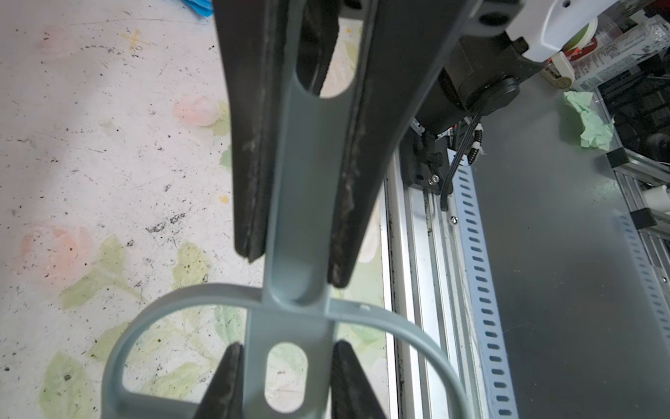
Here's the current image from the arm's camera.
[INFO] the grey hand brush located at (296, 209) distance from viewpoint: 0.08 metres
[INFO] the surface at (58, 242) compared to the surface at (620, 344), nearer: the surface at (58, 242)
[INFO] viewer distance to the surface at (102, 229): 0.23 metres
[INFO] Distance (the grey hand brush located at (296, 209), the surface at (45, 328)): 0.22 metres
